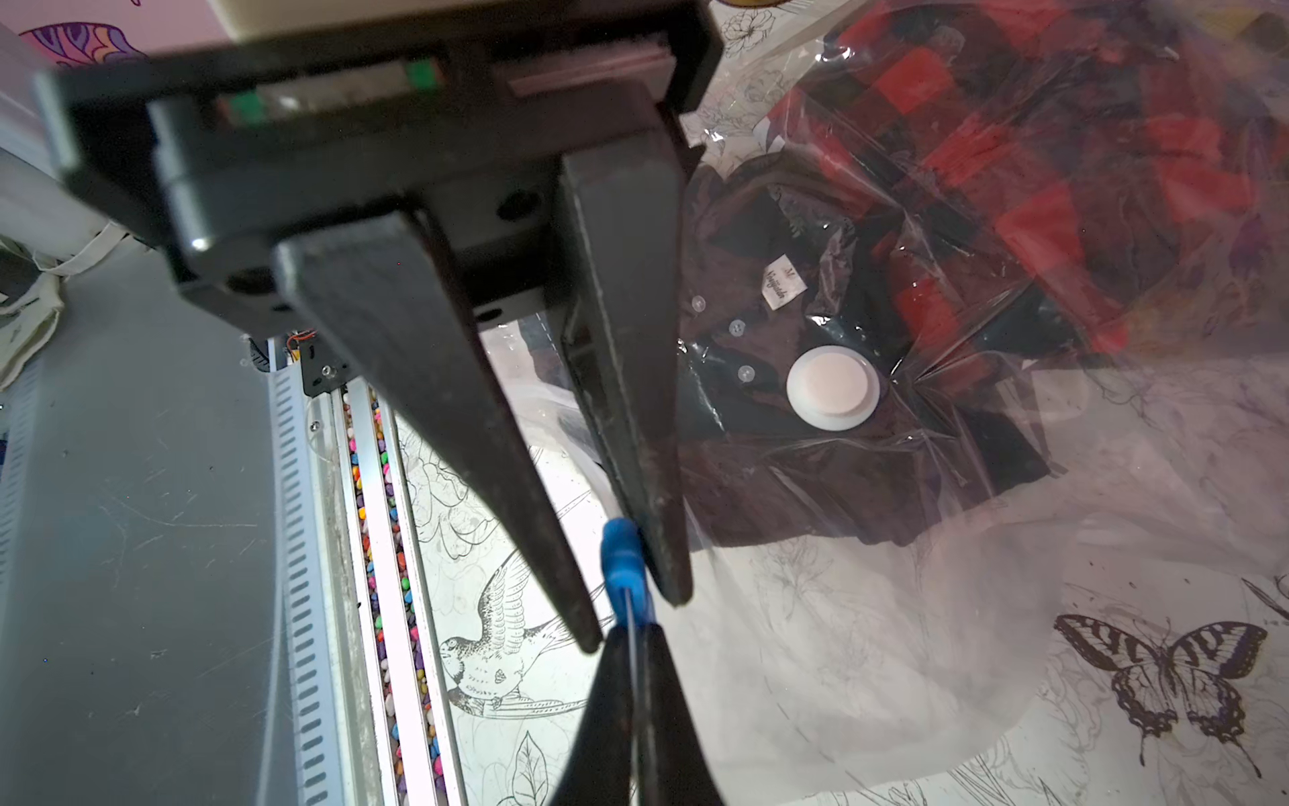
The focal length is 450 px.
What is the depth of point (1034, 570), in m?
0.26
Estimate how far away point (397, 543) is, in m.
0.38
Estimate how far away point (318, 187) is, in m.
0.06
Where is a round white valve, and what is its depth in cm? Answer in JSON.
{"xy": [829, 387], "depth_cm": 32.8}
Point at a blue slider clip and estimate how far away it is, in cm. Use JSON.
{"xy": [622, 559], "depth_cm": 9.1}
